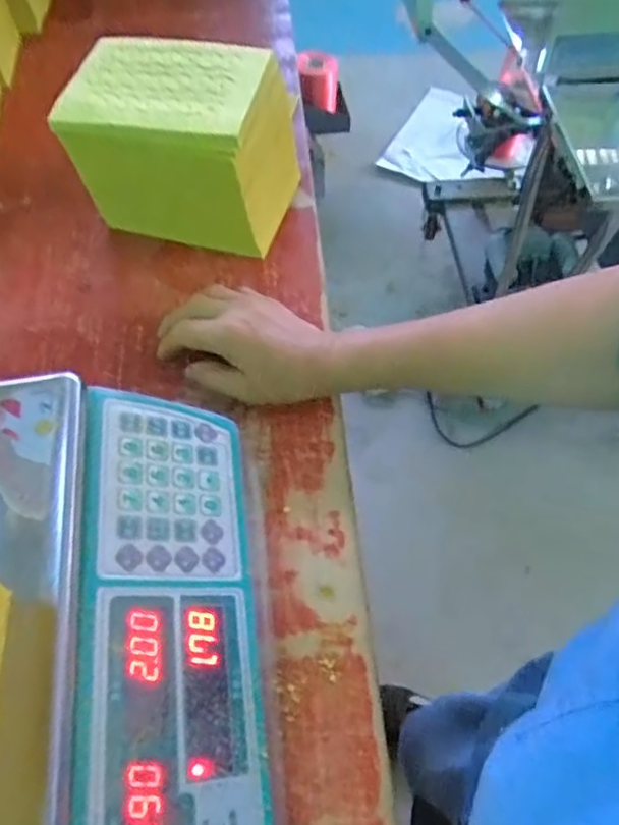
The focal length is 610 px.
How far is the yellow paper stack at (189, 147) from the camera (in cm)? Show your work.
Edge pixels: (47, 120), (293, 120)
Physical size ≈ 22.3 cm
Size in pixels = 293 − 47 = 246 px
Distance from the camera = focal length × physical size ÷ size in pixels = 610 × 22.3 ÷ 246 = 55.3 cm
